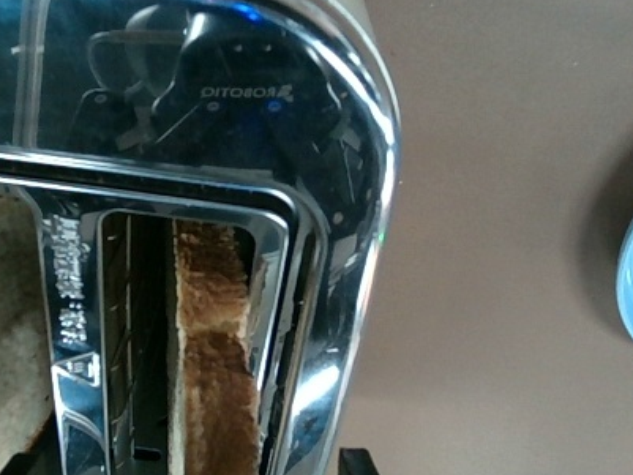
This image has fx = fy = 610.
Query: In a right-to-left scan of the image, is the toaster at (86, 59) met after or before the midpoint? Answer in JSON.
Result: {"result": "after"}
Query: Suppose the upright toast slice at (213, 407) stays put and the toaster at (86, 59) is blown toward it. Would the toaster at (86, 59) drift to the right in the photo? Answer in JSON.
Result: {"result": "yes"}
